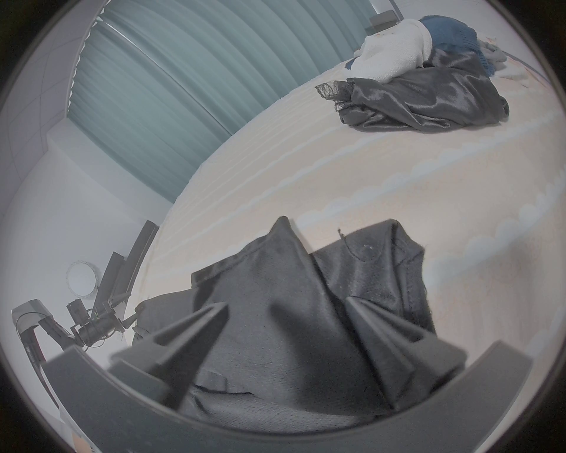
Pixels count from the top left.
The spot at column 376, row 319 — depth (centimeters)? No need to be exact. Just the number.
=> 7
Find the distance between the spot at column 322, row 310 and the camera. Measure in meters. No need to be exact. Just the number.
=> 0.10
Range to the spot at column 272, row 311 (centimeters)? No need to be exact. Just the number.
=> 11
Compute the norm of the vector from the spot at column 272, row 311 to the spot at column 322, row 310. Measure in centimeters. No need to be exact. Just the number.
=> 4
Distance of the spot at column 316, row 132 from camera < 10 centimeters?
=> no
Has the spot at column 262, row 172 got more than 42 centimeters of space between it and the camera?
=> no
